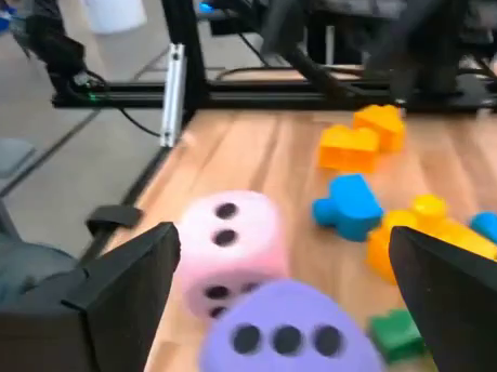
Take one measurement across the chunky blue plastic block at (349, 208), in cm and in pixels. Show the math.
Actual span ≈ 5.0 cm
Opposite edges: (334, 226), (368, 187)
Apparent span = √((368 − 334)² + (226 − 187)²) = 52 px
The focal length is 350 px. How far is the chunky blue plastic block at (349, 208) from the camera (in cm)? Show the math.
Distance = focal length × actual span / apparent span = 350 × 5.0 / 52 = 33.7 cm
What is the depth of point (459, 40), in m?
0.22
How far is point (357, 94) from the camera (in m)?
0.51
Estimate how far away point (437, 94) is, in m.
0.48
